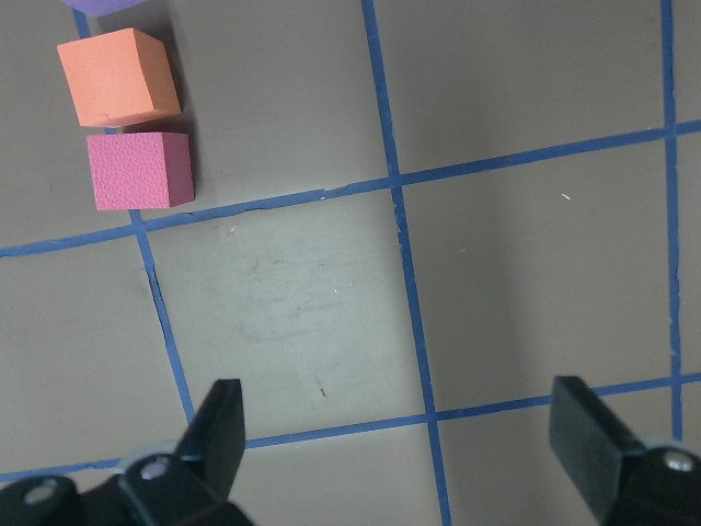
With respect to the gripper tips, the lateral displacement of the pinkish-red block @ [142, 170] is 18.7 cm to the left.
To bring the tool in line with the orange block @ [117, 71], nudge it left.
Along the camera's viewing axis, the orange block @ [117, 71] is 38.4 cm out.
In the gripper's camera frame, the direction toward the pinkish-red block @ [142, 170] is up.
Looking down the gripper's axis, the fingertips are behind the pinkish-red block @ [142, 170] by 25.5 cm.
